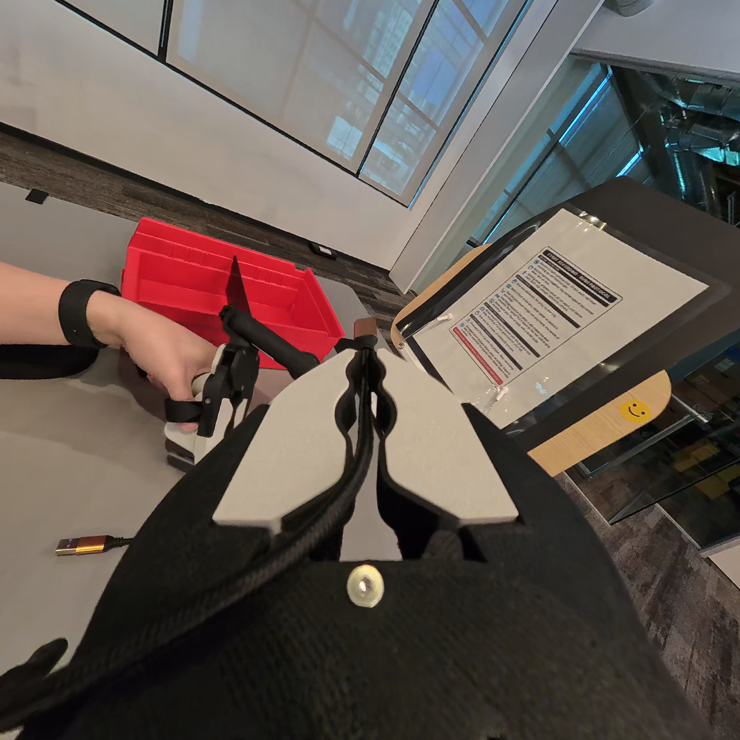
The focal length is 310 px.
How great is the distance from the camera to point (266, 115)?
235.2cm

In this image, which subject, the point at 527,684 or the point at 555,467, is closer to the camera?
the point at 527,684

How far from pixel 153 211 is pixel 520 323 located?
2.552 metres

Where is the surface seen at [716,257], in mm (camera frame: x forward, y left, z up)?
(366, -409, 132)

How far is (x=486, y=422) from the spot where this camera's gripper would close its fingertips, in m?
0.070

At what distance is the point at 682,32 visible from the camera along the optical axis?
2030mm

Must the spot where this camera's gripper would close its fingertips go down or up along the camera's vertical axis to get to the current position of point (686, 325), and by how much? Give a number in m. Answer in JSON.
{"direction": "up", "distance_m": 0.040}

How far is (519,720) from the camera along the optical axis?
3.8cm

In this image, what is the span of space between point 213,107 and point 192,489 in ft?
9.817

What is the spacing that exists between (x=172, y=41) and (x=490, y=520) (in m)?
3.030

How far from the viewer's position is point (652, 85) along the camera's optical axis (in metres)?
2.769

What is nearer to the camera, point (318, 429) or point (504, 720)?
point (504, 720)

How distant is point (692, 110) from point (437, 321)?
174.79 inches

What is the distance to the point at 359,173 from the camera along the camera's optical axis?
292.9cm

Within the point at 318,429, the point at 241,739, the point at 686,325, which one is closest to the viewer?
the point at 241,739

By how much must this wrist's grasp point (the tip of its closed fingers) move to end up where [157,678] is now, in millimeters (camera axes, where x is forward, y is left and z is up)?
(-104, 27, -47)

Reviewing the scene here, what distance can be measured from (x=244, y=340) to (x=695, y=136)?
4828 millimetres

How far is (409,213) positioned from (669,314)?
346.6cm

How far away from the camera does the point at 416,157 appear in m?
3.052

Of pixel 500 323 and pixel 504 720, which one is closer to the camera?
pixel 504 720

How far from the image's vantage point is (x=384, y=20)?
2261 mm

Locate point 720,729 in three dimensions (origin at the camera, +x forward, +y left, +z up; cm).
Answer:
(139.8, -157.8, -161.6)

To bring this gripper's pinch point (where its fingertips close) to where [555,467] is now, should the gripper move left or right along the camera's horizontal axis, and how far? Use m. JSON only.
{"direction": "right", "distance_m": 0.217}

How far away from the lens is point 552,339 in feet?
1.313

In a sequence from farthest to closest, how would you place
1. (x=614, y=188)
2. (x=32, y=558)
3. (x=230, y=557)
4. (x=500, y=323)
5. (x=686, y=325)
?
(x=614, y=188), (x=500, y=323), (x=686, y=325), (x=32, y=558), (x=230, y=557)

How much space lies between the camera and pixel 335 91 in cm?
243.1

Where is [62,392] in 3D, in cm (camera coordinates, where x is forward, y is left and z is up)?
(33.5, 33.2, -2.4)
